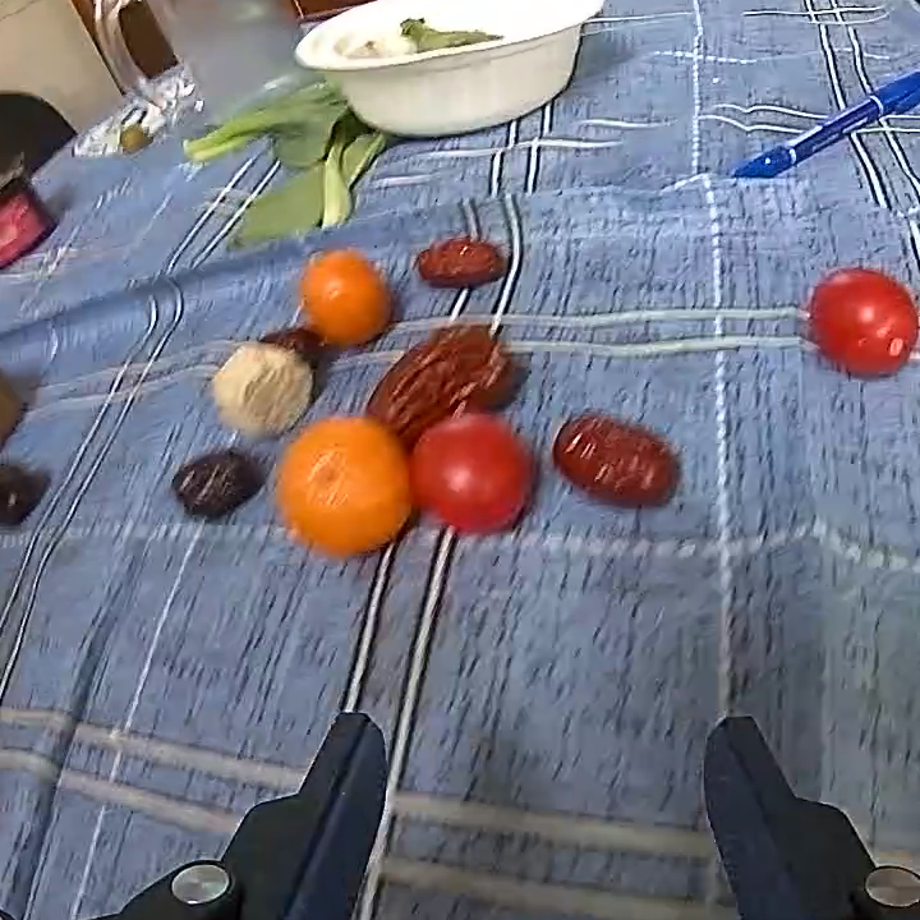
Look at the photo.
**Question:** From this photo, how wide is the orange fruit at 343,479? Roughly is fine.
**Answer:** 3cm.

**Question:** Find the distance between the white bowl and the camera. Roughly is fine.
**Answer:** 31cm.

